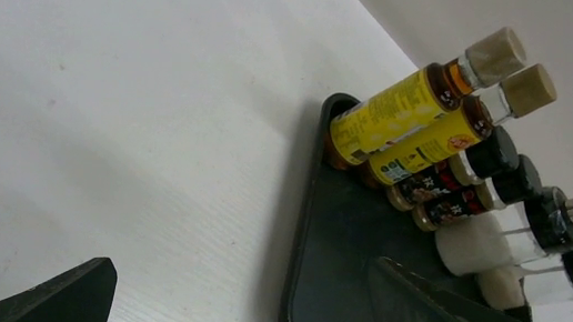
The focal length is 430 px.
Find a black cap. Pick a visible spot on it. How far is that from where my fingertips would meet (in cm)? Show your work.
Where the fingertips would meet: pixel (239, 267), depth: about 14.9 cm
Black cap: pixel (494, 157), depth: about 33.3 cm
Ahead = object depth - fingertip depth = 33.3 - 14.9 = 18.4 cm
Right of the fingertips: about 19.2 cm
Down from the fingertips: about -6.5 cm
Total distance = sqrt(ahead^2 + right^2 + down^2) = sqrt(18.4^2 + 19.2^2 + (-6.5)^2) = 27.4 cm
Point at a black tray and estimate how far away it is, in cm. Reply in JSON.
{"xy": [351, 227], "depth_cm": 35.7}
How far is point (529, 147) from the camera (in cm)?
62.4
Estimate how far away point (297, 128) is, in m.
0.351
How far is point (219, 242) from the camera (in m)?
0.269
